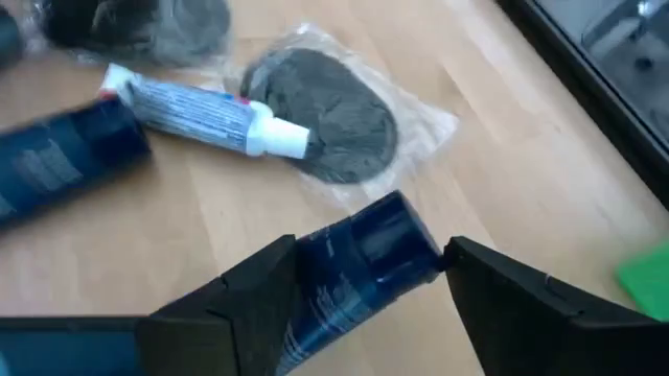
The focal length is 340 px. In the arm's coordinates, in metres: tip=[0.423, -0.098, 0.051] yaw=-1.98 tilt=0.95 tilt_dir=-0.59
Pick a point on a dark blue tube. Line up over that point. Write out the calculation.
Dark blue tube: at (350, 265)
Spot straight below the gripper: (370, 248)
Offset right in the picture ~ -0.009 m
Offset up in the picture ~ -0.009 m
Picture right, in the arm's axes = (cos(yaw), sin(yaw)) = (cos(-1.98), sin(-1.98)) = (-0.398, -0.917)
Picture up, in the arm's axes = (-sin(yaw), cos(yaw)) = (0.917, -0.398)
Move = offset right * picture right + offset up * picture up = -0.009 * (-0.398, -0.917) + (-0.009) * (0.917, -0.398) = (-0.005, 0.012) m
Goal = tip + move = (0.423, -0.098) + (-0.005, 0.012) = (0.418, -0.086) m
Distance to move = sqrt((-0.005)**2 + 0.012**2) = 0.013 m
Lined up to begin with (within 0.02 m)? 0.013 < 0.02, so yes
